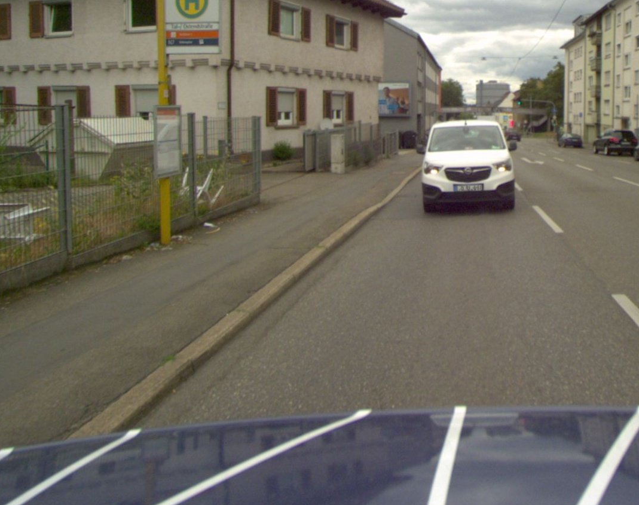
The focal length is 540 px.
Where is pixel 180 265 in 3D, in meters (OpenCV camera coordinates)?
(-1.51, 0.09, 7.19)

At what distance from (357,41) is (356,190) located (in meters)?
9.84

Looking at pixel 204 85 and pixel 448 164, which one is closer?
pixel 448 164

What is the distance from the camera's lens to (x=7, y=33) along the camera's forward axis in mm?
21219

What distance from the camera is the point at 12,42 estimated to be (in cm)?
2120

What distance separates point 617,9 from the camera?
130ft

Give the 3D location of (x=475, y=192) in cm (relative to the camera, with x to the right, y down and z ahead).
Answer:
(276, -99, 933)

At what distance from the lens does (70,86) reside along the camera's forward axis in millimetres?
20182

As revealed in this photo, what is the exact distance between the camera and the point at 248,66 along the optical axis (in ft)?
56.6

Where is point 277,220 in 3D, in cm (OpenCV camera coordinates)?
(-65, -59, 1019)

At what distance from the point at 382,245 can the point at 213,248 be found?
2.33 meters

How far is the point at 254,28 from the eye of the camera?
56.1 ft

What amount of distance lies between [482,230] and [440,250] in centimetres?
147

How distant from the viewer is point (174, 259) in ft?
24.8

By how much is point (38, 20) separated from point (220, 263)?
17.3 meters

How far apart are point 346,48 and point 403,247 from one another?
1547 cm

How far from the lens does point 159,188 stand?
8.35m

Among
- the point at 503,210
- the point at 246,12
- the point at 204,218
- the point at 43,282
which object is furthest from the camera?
the point at 246,12

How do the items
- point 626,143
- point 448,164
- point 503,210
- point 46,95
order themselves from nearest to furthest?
point 448,164, point 503,210, point 46,95, point 626,143

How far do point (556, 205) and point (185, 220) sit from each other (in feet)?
23.4

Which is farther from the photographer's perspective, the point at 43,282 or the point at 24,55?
the point at 24,55

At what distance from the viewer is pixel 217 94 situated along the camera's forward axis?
1665 cm

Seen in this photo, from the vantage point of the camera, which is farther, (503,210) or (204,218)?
(503,210)
